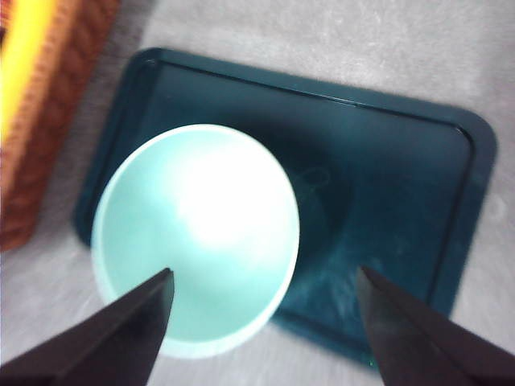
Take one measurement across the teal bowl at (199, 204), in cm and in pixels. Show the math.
Physical span ≈ 12.3 cm
Edges: (120, 164), (276, 308)
Span in the image = sqrt((276 - 120)^2 + (308 - 164)^2) = 212 px
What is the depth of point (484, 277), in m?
0.21
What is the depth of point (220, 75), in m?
0.27
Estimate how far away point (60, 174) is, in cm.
29.8
